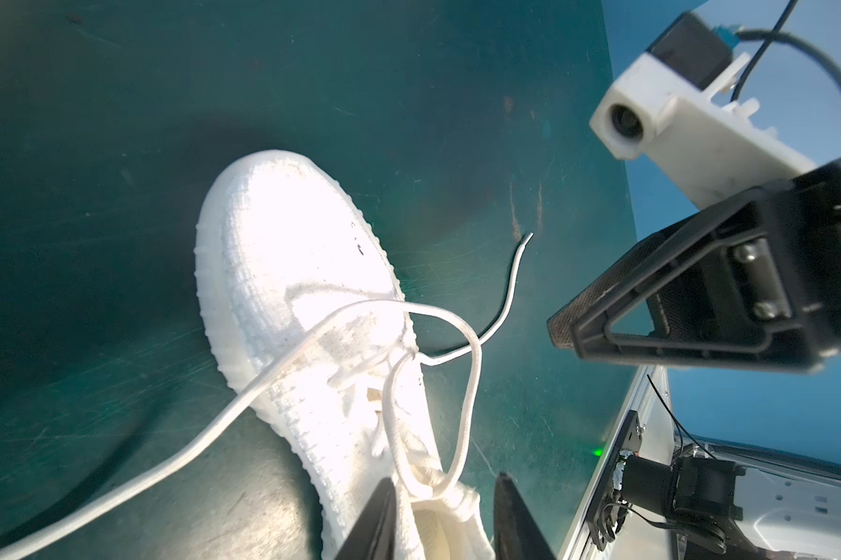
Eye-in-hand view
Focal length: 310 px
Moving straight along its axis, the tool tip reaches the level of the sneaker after 65 mm.
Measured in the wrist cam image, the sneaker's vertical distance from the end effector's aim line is 45 mm up.
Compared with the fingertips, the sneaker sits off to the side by 62 mm to the left.
